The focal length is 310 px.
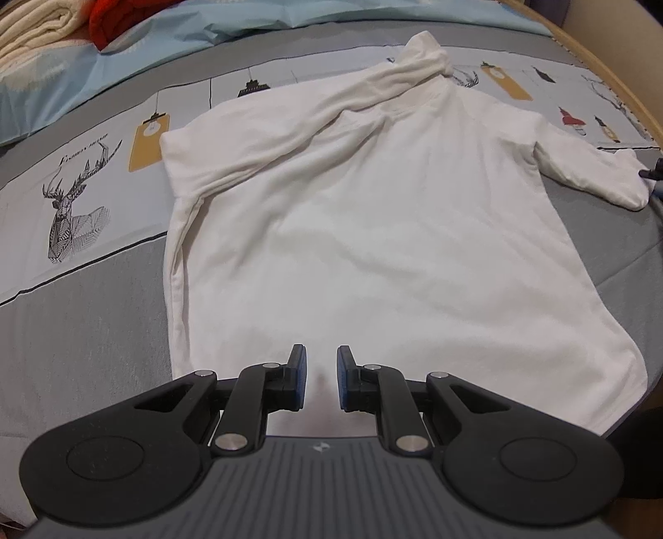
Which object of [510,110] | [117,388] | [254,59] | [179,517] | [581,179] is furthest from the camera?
[254,59]

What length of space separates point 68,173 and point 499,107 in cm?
69.7

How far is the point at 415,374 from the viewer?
0.761 feet

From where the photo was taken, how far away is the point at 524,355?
0.755 feet

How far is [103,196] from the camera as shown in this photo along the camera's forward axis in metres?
0.326

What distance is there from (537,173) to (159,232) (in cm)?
46.1

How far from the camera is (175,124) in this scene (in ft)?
1.220

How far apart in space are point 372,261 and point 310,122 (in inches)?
7.04

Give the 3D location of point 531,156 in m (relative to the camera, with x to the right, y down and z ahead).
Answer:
(0.276, -0.162, 0.319)

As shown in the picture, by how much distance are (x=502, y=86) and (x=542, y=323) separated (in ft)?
1.386

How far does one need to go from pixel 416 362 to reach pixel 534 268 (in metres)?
0.162

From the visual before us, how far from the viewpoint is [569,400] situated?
0.209 metres

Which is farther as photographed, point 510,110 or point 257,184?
point 510,110

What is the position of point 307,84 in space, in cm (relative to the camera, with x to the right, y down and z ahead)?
(-2.3, -26.9, 36.8)

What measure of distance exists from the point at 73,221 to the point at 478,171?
522 mm

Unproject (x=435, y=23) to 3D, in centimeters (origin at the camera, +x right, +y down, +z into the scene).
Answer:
(26.5, -60.6, 51.0)

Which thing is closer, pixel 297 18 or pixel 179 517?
pixel 179 517

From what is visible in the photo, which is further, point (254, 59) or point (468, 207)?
point (254, 59)

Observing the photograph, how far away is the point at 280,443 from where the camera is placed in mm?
61

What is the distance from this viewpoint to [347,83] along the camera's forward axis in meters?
0.341

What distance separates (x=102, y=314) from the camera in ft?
0.858

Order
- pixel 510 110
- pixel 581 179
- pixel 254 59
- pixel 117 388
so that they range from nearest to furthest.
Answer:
pixel 117 388
pixel 581 179
pixel 510 110
pixel 254 59

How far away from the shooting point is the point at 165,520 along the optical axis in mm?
35
